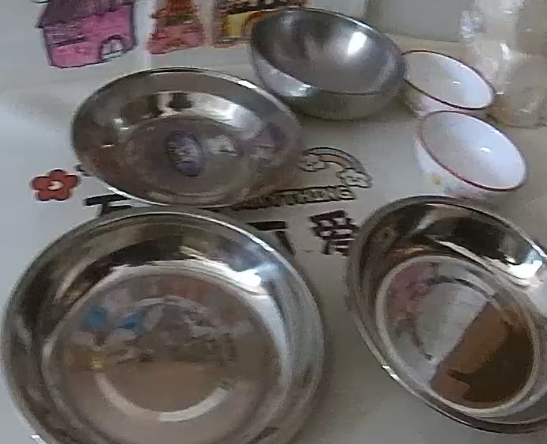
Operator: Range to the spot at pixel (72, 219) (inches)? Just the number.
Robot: 14
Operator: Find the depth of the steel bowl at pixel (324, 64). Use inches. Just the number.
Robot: 19
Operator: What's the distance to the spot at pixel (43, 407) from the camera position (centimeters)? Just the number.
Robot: 25
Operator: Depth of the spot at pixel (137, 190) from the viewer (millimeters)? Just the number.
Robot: 367
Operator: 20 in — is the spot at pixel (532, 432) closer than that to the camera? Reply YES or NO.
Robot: YES
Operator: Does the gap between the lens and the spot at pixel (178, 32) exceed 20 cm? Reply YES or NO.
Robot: YES
